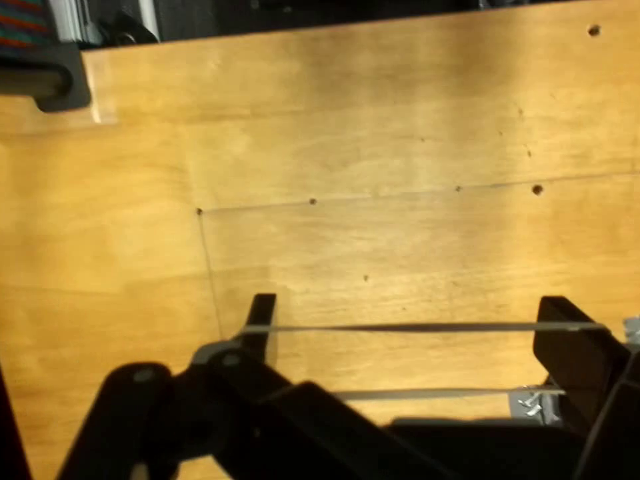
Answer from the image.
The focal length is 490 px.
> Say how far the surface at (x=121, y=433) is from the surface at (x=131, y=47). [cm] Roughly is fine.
About 37cm, straight-line.
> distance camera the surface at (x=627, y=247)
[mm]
Its depth is about 438mm.
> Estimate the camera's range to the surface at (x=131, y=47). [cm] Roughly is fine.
Approximately 39cm.
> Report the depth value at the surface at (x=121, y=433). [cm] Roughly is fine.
It's 9cm away.
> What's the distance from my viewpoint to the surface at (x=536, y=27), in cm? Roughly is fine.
Somewhere near 38cm.
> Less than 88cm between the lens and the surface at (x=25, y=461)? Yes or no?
yes
